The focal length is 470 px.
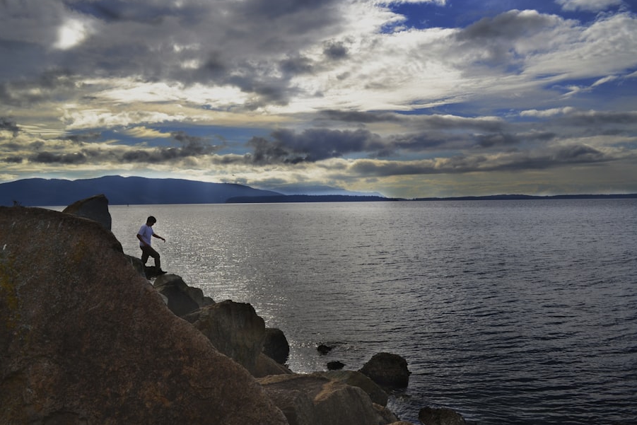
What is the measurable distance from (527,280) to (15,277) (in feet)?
178

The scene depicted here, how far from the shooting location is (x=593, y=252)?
7737 cm

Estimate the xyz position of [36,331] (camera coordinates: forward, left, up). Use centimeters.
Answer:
(654, 389, -164)

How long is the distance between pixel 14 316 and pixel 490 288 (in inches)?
1899

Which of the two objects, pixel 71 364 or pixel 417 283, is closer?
pixel 71 364

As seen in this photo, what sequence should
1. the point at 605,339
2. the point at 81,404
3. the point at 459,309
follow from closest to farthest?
the point at 81,404, the point at 605,339, the point at 459,309

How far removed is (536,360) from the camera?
28.0 m

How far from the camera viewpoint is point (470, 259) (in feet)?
233

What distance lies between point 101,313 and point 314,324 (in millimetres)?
31423

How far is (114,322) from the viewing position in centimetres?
661

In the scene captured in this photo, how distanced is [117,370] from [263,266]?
205ft

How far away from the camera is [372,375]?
84.7ft

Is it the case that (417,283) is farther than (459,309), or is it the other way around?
(417,283)

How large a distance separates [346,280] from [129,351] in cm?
4963

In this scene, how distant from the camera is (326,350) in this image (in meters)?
30.6

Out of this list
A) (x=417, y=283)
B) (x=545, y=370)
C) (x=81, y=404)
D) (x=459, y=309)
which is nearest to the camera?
(x=81, y=404)

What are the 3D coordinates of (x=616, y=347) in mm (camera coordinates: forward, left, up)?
(30083, -18890, -8580)

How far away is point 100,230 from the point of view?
7207 millimetres

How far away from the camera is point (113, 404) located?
631cm

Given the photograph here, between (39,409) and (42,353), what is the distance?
0.70m

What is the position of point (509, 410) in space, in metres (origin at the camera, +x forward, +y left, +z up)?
(22.12, -8.90, -9.24)

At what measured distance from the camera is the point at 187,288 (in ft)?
96.2

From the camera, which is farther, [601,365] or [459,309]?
[459,309]
